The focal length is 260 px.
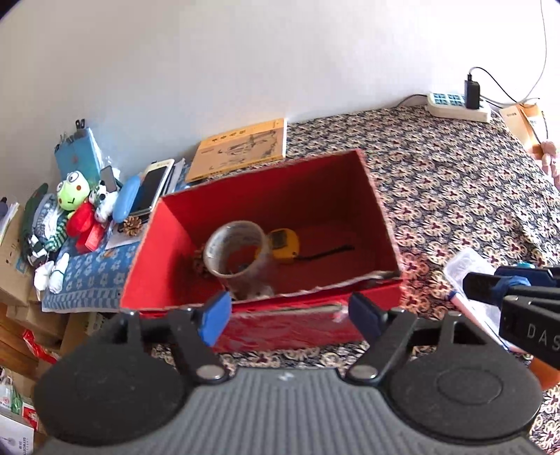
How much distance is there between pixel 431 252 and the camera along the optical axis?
1.054ft

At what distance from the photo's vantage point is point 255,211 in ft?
1.243

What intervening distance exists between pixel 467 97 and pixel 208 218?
609 mm

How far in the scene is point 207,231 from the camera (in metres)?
0.406

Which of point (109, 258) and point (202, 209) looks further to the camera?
point (109, 258)

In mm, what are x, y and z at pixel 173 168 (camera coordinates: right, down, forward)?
(-328, -181, 676)

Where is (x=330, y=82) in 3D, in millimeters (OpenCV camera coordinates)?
(105, -372, 563)

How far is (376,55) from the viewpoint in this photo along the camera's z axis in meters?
0.497

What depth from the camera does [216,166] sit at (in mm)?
587

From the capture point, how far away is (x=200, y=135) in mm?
684

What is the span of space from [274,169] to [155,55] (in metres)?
0.521

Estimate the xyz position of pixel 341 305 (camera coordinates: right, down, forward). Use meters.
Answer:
(0.040, 0.055, 0.190)

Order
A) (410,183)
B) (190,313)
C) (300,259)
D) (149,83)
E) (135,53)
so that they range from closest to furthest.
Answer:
(190,313)
(300,259)
(410,183)
(135,53)
(149,83)

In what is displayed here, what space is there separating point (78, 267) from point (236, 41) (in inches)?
28.60

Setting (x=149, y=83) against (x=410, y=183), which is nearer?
(x=410, y=183)

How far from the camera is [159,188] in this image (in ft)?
1.974

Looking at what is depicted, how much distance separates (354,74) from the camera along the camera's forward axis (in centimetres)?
54.2

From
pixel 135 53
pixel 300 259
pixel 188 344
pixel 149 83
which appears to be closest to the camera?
pixel 188 344

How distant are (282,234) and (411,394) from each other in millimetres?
339

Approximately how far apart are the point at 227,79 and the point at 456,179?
565 millimetres

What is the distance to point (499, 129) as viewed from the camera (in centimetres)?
42.6

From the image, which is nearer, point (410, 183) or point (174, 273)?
point (174, 273)

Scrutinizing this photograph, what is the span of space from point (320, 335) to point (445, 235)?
9.22 inches
